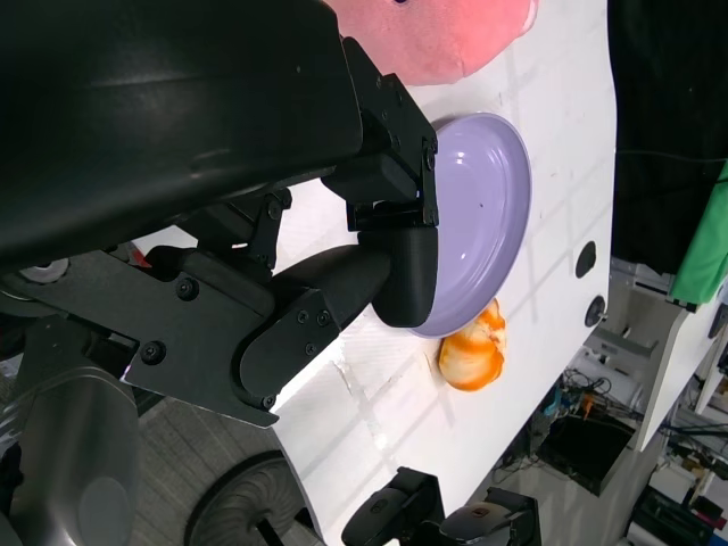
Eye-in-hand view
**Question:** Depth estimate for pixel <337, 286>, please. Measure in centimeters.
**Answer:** Roughly 11.5 centimeters

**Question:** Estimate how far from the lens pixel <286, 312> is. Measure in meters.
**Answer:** Roughly 0.099 meters

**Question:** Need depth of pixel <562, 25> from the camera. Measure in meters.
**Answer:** Roughly 0.432 meters

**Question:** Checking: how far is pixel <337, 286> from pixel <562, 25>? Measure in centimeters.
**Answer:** Roughly 44.4 centimeters

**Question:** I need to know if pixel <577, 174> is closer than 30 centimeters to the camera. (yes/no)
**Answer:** No

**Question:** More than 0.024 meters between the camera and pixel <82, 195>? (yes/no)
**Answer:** Yes

